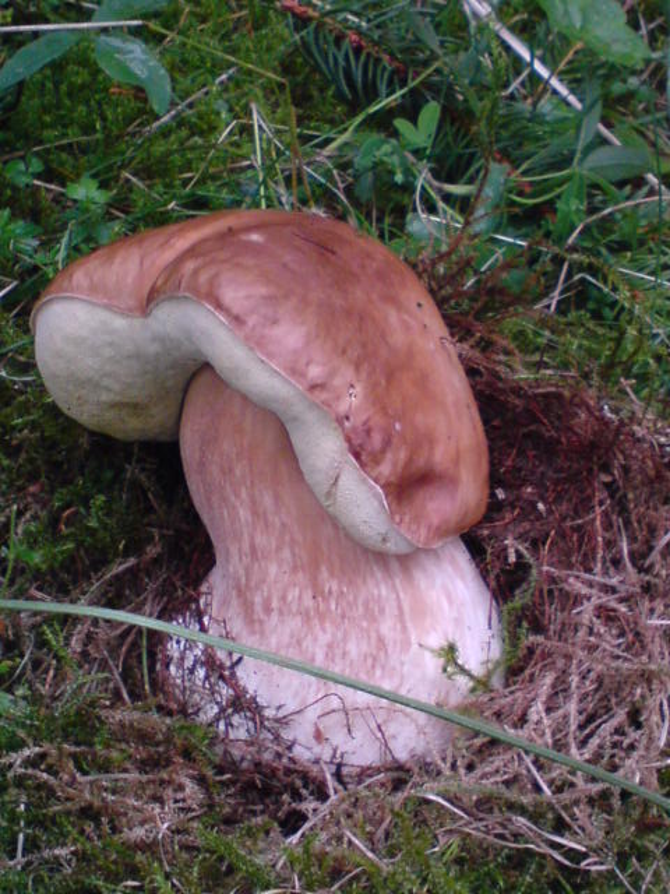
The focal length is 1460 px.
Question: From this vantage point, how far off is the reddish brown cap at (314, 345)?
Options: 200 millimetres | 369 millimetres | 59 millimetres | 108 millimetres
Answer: 369 millimetres

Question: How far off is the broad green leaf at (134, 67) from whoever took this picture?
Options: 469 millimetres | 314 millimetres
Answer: 469 millimetres

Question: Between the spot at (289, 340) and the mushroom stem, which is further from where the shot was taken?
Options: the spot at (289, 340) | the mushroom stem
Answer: the mushroom stem

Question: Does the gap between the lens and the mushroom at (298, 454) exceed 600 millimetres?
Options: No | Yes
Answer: No

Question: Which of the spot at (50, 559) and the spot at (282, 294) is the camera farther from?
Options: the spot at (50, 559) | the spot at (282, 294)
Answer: the spot at (50, 559)

